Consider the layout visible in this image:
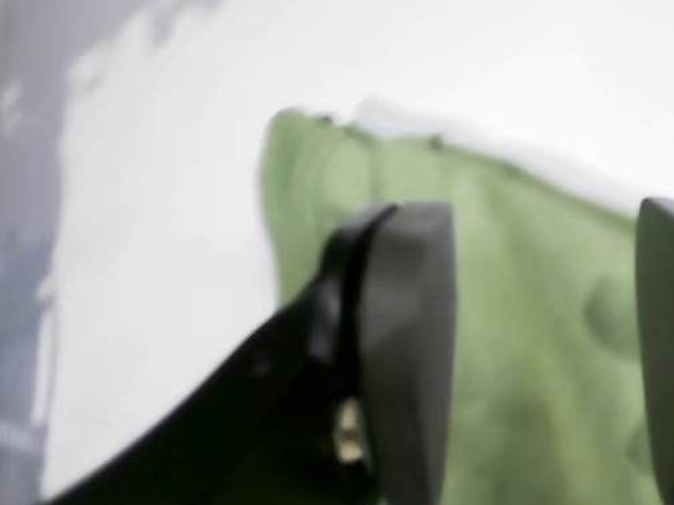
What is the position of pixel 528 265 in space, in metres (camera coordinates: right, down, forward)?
(0.061, 0.004, 0.229)

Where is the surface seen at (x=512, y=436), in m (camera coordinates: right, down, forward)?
(0.055, 0.058, 0.223)

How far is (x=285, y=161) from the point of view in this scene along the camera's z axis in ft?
1.026

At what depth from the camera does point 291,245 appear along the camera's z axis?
1.004ft

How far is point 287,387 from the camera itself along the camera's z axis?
0.082 meters

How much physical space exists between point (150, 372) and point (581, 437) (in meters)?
0.222

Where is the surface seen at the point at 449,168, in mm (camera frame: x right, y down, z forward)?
(40, -29, 255)

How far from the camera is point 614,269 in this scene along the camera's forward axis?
0.208 m

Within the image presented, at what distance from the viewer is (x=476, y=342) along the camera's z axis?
0.239 m

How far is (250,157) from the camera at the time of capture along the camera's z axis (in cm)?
33.8

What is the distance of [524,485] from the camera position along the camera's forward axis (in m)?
0.217

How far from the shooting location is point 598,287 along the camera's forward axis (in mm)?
211

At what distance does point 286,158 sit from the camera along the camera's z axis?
313mm

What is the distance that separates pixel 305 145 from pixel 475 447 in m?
0.140
